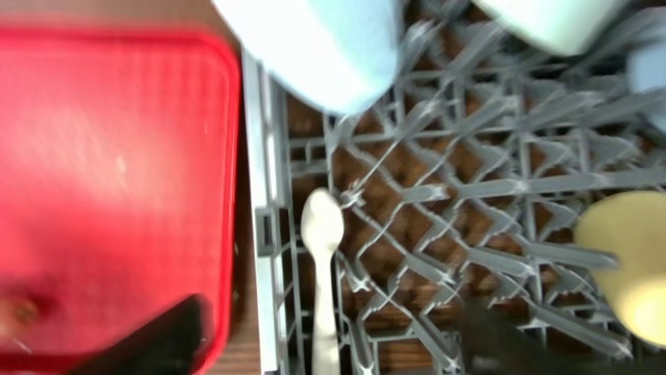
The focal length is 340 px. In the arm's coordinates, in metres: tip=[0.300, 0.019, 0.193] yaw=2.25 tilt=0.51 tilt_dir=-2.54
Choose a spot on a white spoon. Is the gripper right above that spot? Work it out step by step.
White spoon: at (325, 272)
Going straight down, the gripper lands at: (321, 248)
Error right in the image: about 0.003 m
Error up in the image: about -0.019 m
Image right, in the arm's axes = (cos(yaw), sin(yaw)) = (cos(2.25), sin(2.25)) = (-0.628, 0.778)
Image up, in the arm's axes = (-sin(yaw), cos(yaw)) = (-0.778, -0.628)
Move = error right * image right + error up * image up = 0.003 * (-0.628, 0.778) + (-0.019) * (-0.778, -0.628) = (0.013, 0.014) m
New position = tip + move = (0.300, 0.019) + (0.013, 0.014) = (0.313, 0.033) m
Length of the move = sqrt(0.013^2 + 0.014^2) = 0.019 m
Lined up (within 0.02 m)? 0.019 < 0.02, so yes
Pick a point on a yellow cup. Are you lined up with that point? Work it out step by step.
Yellow cup: at (624, 265)
Going straight down, the gripper lands at: (321, 248)
Error right in the image: about 0.188 m
Error up in the image: about -0.004 m
Image right, in the arm's axes = (cos(yaw), sin(yaw)) = (cos(2.25), sin(2.25)) = (-0.628, 0.778)
Image up, in the arm's axes = (-sin(yaw), cos(yaw)) = (-0.778, -0.628)
Move = error right * image right + error up * image up = 0.188 * (-0.628, 0.778) + (-0.004) * (-0.778, -0.628) = (-0.115, 0.149) m
New position = tip + move = (0.300, 0.019) + (-0.115, 0.149) = (0.185, 0.168) m
Length of the move = sqrt((-0.115)^2 + 0.149^2) = 0.188 m
Lined up (within 0.02 m)? 0.188 >= 0.02, so no
